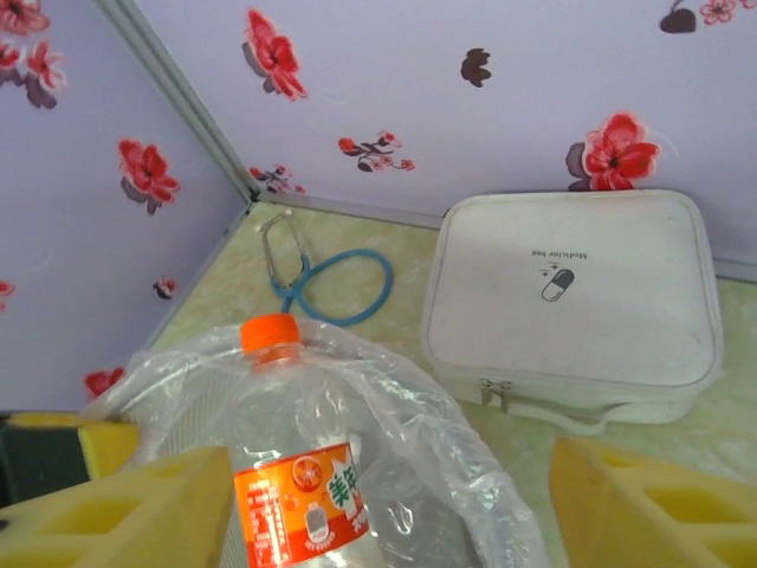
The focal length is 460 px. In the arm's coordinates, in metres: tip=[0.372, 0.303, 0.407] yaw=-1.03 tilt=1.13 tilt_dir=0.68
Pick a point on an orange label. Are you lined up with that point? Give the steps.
Orange label: at (296, 497)
Going straight down, the gripper lands at: (476, 552)
Offset right in the image ≈ -0.071 m
Offset up in the image ≈ 0.022 m
Image right, in the arm's axes = (cos(yaw), sin(yaw)) = (cos(-1.03), sin(-1.03)) = (0.515, -0.857)
Image up, in the arm's axes = (-sin(yaw), cos(yaw)) = (0.857, 0.515)
Move = offset right × image right + offset up × image up = -0.071 × (0.515, -0.857) + 0.022 × (0.857, 0.515) = (-0.018, 0.072) m
Target = tip + move = (0.372, 0.303) + (-0.018, 0.072) = (0.354, 0.375) m
Length of the move = √((-0.018)² + 0.072²) = 0.074 m
Lined up (within 0.02 m)? 0.074 ≥ 0.02, so no
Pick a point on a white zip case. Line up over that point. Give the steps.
White zip case: at (574, 301)
Going straight down, the gripper lands at: (476, 552)
Offset right in the image ≈ 0.096 m
Offset up in the image ≈ 0.224 m
Image right, in the arm's axes = (cos(yaw), sin(yaw)) = (cos(-1.03), sin(-1.03)) = (0.515, -0.857)
Image up, in the arm's axes = (-sin(yaw), cos(yaw)) = (0.857, 0.515)
Move = offset right × image right + offset up × image up = 0.096 × (0.515, -0.857) + 0.224 × (0.857, 0.515) = (0.241, 0.033) m
Target = tip + move = (0.372, 0.303) + (0.241, 0.033) = (0.613, 0.336) m
Length of the move = √(0.241² + 0.033²) = 0.243 m
Lined up already (within 0.02 m)? 0.243 ≥ 0.02, so no
